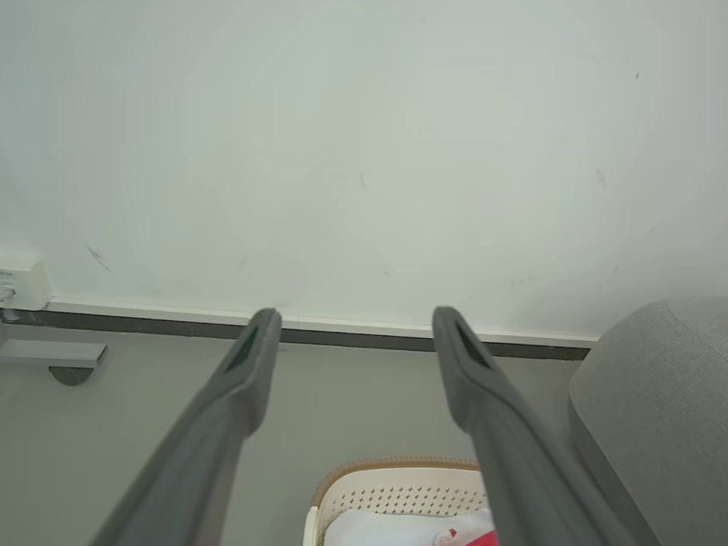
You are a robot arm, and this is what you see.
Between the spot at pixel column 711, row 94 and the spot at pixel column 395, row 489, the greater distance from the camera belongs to the spot at pixel column 711, row 94.
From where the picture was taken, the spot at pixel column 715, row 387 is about 451 millimeters away.
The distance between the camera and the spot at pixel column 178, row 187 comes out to 635 millimeters.
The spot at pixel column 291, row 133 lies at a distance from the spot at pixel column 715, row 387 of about 673 millimeters.
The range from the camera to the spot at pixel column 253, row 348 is 93 millimeters.
